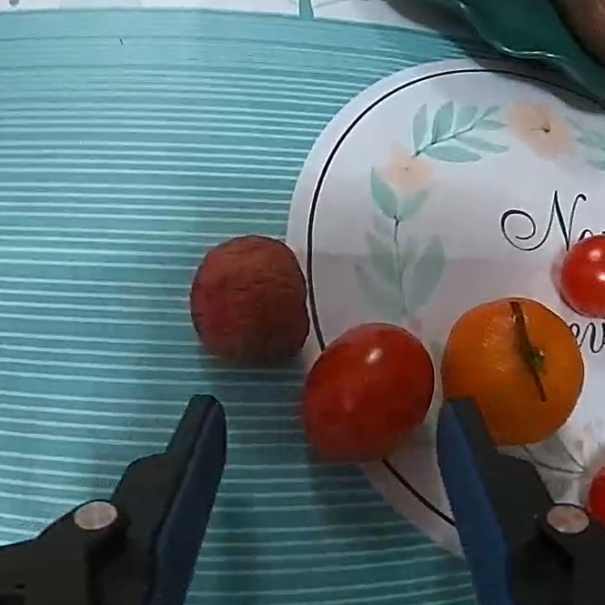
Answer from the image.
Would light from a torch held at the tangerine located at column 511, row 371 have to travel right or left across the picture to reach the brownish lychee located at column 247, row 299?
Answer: Left
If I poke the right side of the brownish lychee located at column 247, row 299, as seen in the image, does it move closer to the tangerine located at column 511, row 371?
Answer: No
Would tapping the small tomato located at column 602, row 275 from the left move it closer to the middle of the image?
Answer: No
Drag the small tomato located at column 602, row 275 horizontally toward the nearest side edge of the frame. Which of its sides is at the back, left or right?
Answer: Left
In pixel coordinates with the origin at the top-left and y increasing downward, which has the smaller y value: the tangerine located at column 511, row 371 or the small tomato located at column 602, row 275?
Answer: The small tomato
